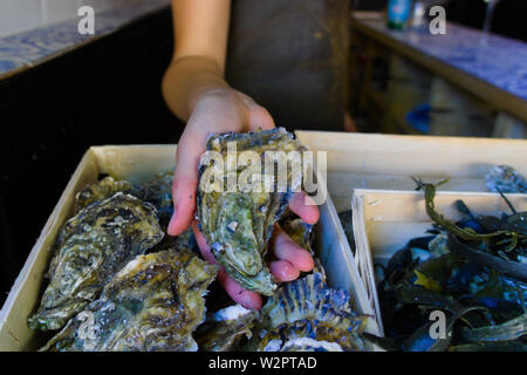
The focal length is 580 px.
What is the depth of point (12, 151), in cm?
57.3
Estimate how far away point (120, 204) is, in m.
0.498
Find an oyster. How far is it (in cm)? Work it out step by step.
Location: (143, 306)
Edges: (42, 348), (216, 271)
Size in pixels = √((216 - 42)² + (348 - 271)²) = 190 px
Actual size ≈ 14.0 cm
Distance from the camera = focal length × actual size / size in pixels = 580 × 14.0 / 190 = 42.7 cm
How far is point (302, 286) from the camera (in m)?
0.445
